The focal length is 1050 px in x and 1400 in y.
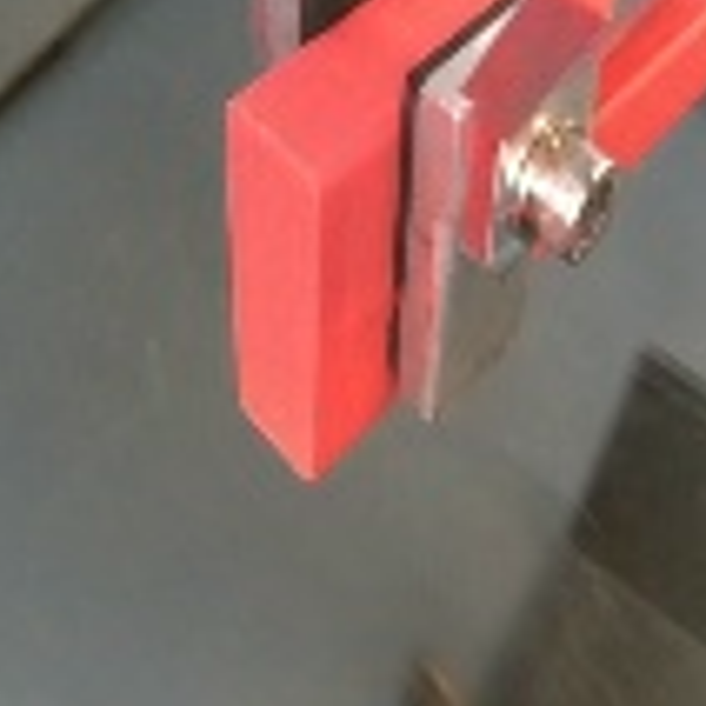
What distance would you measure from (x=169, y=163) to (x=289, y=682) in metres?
0.138

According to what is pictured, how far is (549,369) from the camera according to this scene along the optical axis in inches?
11.48

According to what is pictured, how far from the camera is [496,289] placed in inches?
5.33

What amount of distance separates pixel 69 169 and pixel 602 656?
0.636 ft

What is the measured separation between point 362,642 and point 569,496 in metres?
0.063

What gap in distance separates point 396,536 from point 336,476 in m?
0.021

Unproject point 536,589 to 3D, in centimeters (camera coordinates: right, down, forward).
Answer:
(4.6, 4.5, 25.9)

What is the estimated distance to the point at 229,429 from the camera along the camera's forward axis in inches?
11.07

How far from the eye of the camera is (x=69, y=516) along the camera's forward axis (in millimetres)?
267

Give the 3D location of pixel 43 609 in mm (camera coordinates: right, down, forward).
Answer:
(-77, 48, 255)

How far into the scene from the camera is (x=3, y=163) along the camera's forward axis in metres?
0.328

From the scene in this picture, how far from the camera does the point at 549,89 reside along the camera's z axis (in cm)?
12.4

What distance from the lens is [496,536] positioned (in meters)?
0.266

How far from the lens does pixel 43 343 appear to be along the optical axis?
295 millimetres

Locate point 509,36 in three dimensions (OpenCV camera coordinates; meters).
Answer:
(0.019, -0.028, 0.130)

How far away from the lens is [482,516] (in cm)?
26.9

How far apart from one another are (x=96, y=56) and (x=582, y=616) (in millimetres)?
212

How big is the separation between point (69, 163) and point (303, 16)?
21.5cm
